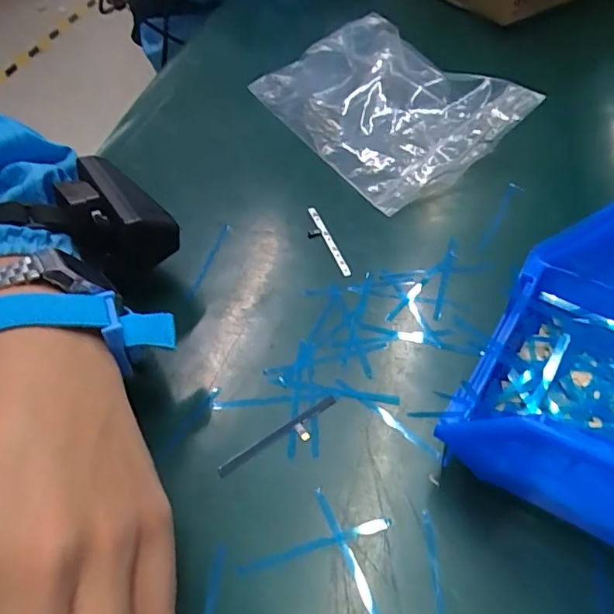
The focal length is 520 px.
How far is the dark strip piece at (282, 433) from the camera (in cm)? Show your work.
Edges: (218, 473), (335, 397)
True size ≈ 6.1 cm
Apparent size = √((335 − 218)² + (473 − 397)²) = 140 px
Distance from the camera = focal length × true size ÷ apparent size = 520 × 6.1 ÷ 140 = 22.7 cm
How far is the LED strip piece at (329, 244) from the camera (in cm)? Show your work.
Edges: (308, 208), (348, 276)
True size ≈ 4.7 cm
Apparent size = √((348 − 308)² + (276 − 208)²) = 79 px
Distance from the camera = focal length × true size ÷ apparent size = 520 × 4.7 ÷ 79 = 30.9 cm
